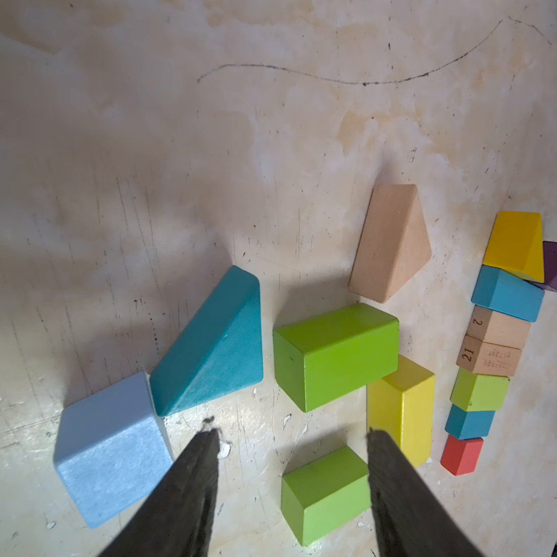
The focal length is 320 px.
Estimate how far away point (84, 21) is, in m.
0.103
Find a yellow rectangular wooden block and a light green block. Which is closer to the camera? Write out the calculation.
Yellow rectangular wooden block: at (401, 394), depth ~ 18.3 cm
Light green block: at (335, 351), depth ~ 14.7 cm
Comparison: 14.7 < 18.3
Answer: light green block
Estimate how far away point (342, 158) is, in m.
0.165
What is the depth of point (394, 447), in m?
0.087
